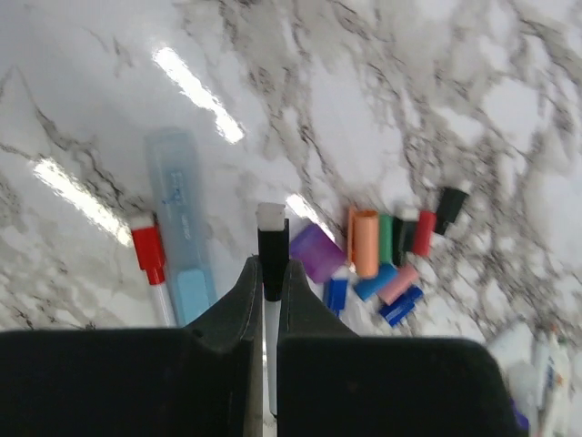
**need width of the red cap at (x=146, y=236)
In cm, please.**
Roughly 1.3 cm

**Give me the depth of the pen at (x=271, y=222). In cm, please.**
Roughly 13.1 cm

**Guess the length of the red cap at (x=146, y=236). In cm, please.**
Roughly 3.9 cm

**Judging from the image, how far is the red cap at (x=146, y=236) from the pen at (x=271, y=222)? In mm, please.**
Roughly 91 mm

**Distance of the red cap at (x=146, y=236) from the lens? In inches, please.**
Roughly 7.4 in

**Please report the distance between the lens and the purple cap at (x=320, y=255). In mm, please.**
Roughly 217 mm

